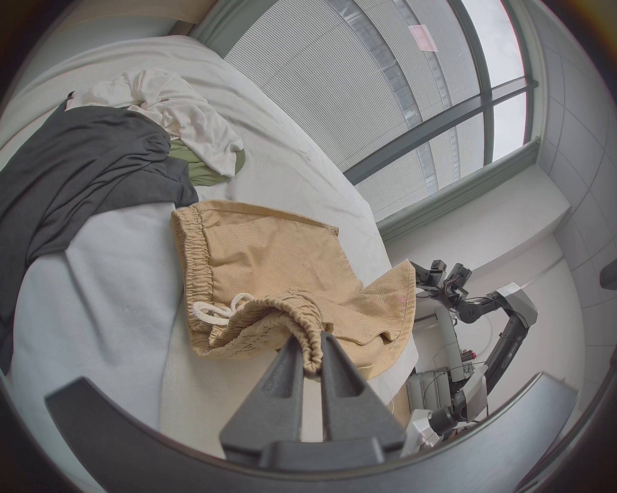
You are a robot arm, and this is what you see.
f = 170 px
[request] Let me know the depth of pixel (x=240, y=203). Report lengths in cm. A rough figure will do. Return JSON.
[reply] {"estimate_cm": 25}
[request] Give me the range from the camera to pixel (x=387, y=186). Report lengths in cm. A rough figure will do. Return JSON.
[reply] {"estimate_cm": 150}
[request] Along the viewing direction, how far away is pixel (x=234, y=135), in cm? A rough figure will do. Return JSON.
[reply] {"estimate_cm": 30}
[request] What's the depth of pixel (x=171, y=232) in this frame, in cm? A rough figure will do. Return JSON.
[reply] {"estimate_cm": 16}
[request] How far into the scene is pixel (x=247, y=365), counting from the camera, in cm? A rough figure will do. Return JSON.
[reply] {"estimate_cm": 18}
